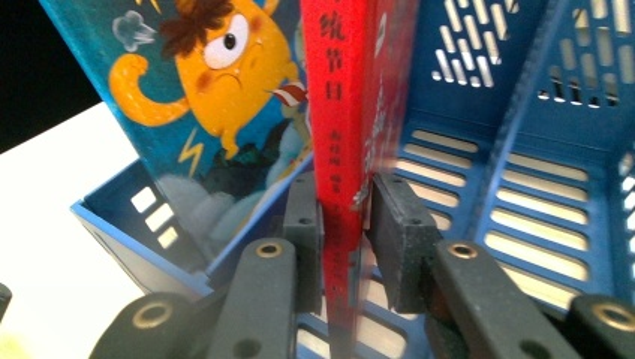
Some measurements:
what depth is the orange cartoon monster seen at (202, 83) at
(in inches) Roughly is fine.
7 inches.
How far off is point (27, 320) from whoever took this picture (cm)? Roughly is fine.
20 centimeters.
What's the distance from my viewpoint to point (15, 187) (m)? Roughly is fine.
0.30 meters.
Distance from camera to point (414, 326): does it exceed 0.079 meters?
Yes.
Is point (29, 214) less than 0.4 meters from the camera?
Yes.
